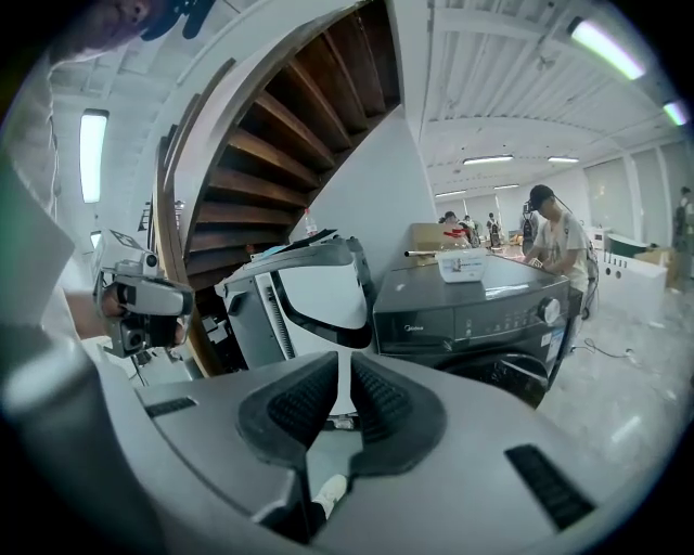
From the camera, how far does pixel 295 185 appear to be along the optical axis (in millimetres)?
1540

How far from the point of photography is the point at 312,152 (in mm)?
1247

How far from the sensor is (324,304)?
63.4 cm

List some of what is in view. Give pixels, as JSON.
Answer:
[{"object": "round dial", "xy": [548, 309]}]

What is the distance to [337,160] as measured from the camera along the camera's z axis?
64.19 inches

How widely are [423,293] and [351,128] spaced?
1.872 metres

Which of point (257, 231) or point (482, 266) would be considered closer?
point (482, 266)

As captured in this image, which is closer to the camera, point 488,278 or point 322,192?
point 488,278

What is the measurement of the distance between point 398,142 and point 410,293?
1838 mm

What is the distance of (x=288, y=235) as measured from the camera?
2046 mm

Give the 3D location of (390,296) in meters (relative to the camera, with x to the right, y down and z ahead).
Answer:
(0.140, 0.074, 0.515)

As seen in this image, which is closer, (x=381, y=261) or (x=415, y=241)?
(x=415, y=241)

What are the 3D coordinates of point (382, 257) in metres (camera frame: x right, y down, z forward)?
(0.398, -0.186, 1.839)

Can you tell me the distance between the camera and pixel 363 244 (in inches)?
72.53

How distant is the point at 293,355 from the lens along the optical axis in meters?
0.645

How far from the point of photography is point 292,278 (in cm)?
60.8

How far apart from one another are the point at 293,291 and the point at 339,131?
1527 mm

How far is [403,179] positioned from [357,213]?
63.8 cm
